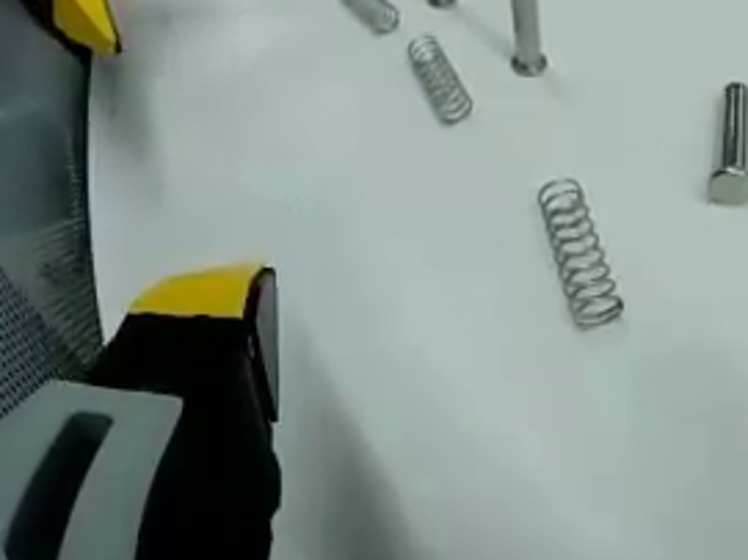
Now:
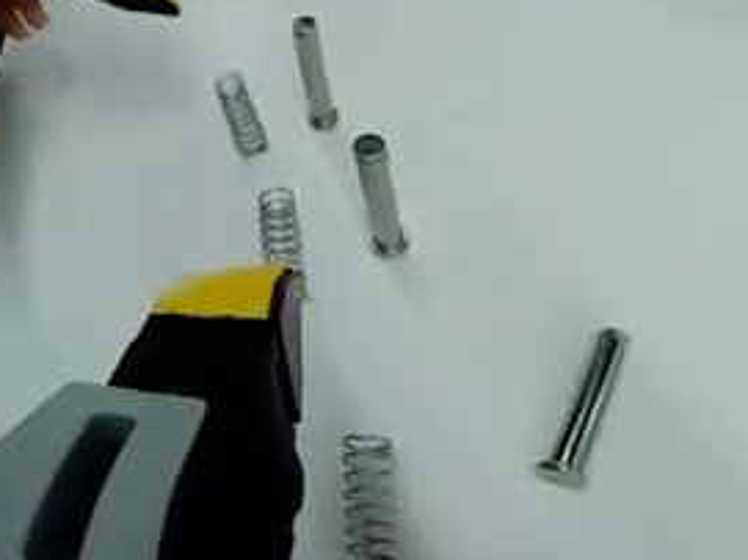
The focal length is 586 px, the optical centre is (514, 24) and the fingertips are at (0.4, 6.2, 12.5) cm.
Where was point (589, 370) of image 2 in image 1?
[726, 110]
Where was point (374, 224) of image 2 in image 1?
[516, 44]
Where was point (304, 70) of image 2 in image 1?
out of view
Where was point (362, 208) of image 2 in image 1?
[504, 34]
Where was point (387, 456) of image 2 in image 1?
[577, 202]
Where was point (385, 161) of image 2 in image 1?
out of view
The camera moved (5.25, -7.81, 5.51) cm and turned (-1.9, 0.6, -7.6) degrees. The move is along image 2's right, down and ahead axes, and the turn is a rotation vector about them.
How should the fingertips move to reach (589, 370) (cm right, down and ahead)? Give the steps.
Match in image 1: (726, 110)
Lens distortion: too large to triangulate
Depth ≈ 17.4 cm
Right of the camera ≈ 2.6 cm
Down from the camera ≈ 11.8 cm
From the fingertips = (right, down, depth) - fingertips = (2.6, 11.8, 17.4) - (0.4, 6.2, 12.5) = (2.2, 5.6, 4.9) cm
Would closing now pinch that exact spot? no
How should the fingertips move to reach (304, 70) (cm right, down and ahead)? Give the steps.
Match in image 1: out of view, so can't triangulate
Depth ≈ 25.6 cm
Right of the camera ≈ -9.6 cm
Down from the camera ≈ 2.1 cm
From the fingertips = (right, down, depth) - fingertips = (-9.6, 2.1, 25.6) - (0.4, 6.2, 12.5) = (-10.0, -4.1, 13.1) cm
Would closing now pinch that exact spot? no
